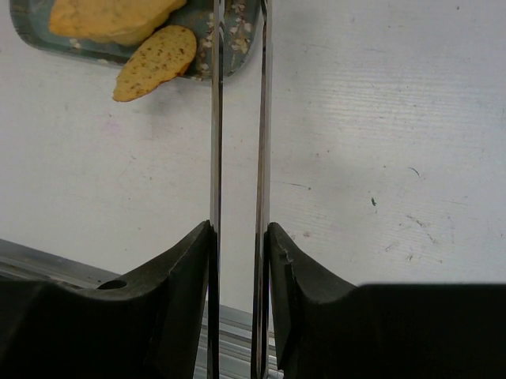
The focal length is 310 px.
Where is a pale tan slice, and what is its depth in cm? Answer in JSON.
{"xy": [166, 54], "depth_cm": 29.1}
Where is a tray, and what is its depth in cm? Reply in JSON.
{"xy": [28, 13], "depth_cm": 37.1}
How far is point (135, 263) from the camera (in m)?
0.394
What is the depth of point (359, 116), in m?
0.287
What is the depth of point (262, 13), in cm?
29.5
